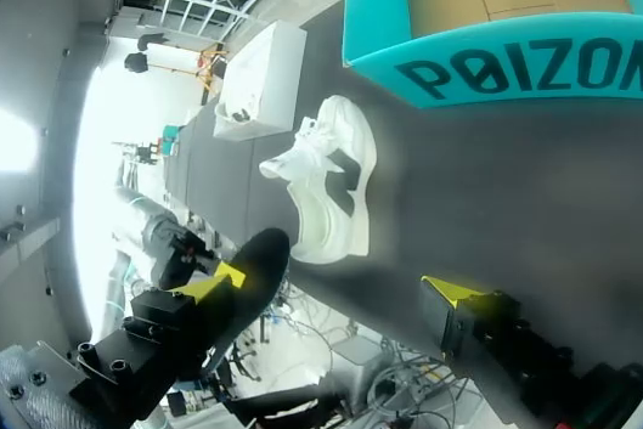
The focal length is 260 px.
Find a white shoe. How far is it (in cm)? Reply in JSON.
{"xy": [333, 233], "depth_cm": 37.7}
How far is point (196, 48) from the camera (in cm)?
412.8
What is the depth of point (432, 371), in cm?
85.0
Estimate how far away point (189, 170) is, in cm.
167.1
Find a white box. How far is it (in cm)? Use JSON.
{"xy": [263, 118], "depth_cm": 56.3}
